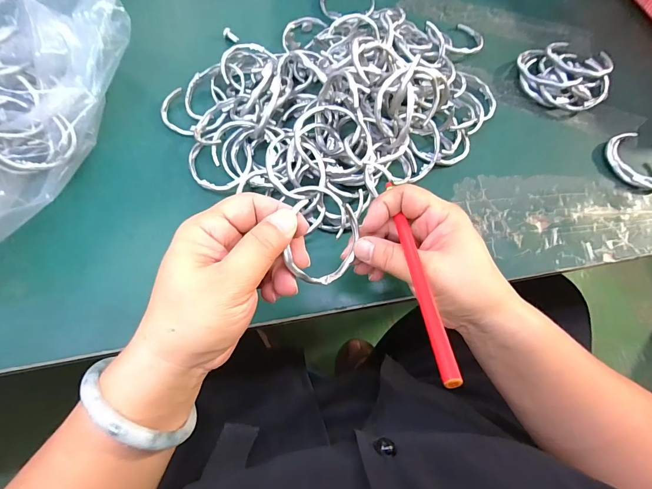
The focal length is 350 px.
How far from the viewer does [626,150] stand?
1.170 ft

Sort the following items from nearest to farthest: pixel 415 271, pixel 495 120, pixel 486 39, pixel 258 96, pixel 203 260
pixel 203 260 → pixel 415 271 → pixel 258 96 → pixel 495 120 → pixel 486 39

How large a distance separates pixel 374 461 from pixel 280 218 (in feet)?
0.460

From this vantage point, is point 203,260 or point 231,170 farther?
point 231,170

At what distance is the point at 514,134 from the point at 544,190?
0.223 ft

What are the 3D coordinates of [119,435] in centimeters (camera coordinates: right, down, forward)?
(-10.3, 9.6, 17.3)

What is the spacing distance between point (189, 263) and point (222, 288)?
0.024m

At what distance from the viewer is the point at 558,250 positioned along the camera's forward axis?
1.041 feet

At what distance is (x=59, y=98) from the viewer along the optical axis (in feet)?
1.050

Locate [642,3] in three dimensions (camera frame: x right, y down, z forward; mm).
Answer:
(371, -283, 405)

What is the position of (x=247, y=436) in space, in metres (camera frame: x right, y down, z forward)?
(-0.064, 0.157, 0.283)

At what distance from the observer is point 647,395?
0.242 m

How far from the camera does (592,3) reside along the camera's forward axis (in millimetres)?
430

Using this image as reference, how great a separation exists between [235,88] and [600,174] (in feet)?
1.231

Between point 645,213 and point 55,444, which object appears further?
point 645,213

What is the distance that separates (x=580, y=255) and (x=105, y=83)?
0.470 metres

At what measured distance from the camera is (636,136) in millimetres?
356

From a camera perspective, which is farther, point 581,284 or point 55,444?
point 581,284

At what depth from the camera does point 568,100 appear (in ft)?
1.183

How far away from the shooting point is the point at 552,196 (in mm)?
334

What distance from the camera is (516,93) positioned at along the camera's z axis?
376mm

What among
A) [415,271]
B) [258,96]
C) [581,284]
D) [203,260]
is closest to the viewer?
[203,260]

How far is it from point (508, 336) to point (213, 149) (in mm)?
285
